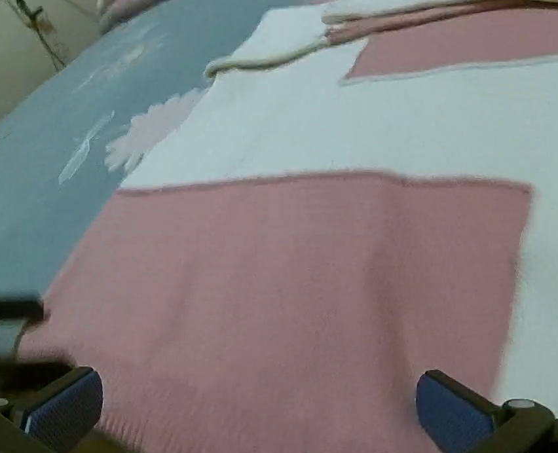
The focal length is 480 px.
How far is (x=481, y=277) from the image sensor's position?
0.170 m

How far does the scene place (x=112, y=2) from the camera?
60.62 inches

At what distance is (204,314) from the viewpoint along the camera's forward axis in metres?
0.227

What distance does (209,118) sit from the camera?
39.4 centimetres

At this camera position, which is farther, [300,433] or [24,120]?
[24,120]

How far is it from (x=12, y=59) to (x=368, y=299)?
208.1 centimetres

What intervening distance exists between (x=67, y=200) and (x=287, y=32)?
26.8cm

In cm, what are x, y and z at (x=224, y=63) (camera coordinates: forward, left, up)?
(45.3, 5.1, 15.8)

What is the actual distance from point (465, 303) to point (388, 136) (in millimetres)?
120

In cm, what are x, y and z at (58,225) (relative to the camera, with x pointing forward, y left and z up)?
(40.5, 19.5, 0.3)

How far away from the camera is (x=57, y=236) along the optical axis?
15.20 inches

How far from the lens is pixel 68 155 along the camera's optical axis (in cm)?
55.7

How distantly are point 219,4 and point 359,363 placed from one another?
818mm

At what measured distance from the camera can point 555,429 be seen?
79mm

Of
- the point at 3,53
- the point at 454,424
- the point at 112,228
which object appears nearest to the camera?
the point at 454,424

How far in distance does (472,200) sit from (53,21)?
2196 millimetres

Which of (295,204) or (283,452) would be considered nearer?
(283,452)

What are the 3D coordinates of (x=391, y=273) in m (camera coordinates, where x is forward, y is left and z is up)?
(0.192, -0.045, -0.019)

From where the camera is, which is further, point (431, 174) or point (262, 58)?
point (262, 58)

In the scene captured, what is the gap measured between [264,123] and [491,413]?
280 millimetres

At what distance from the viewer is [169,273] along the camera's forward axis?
0.264 metres

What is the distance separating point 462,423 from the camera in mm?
99

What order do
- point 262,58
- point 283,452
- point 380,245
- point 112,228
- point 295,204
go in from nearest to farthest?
point 283,452
point 380,245
point 295,204
point 112,228
point 262,58
